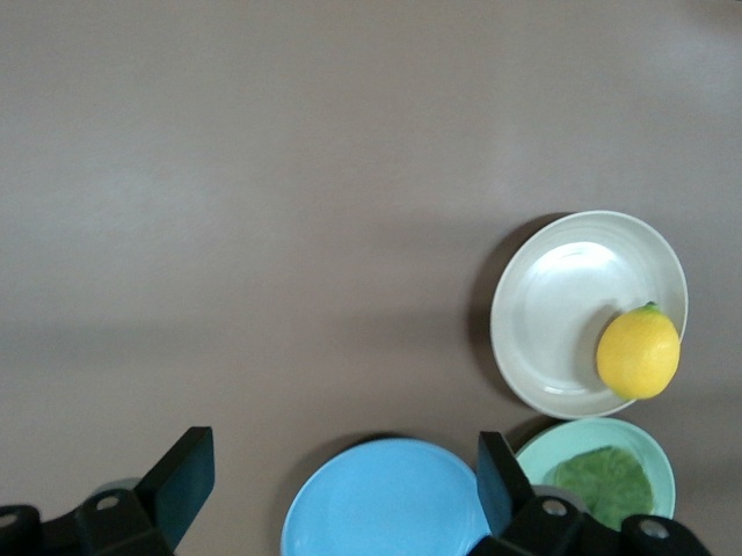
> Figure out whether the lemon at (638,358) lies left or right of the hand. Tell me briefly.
That's right.
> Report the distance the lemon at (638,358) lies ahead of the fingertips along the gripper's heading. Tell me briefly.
That'd be 8.9 in.
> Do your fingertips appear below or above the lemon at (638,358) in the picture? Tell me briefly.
In the picture, the fingertips are below the lemon at (638,358).
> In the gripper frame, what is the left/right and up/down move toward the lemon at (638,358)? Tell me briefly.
Move the gripper 9.5 in right and 0.9 in down.
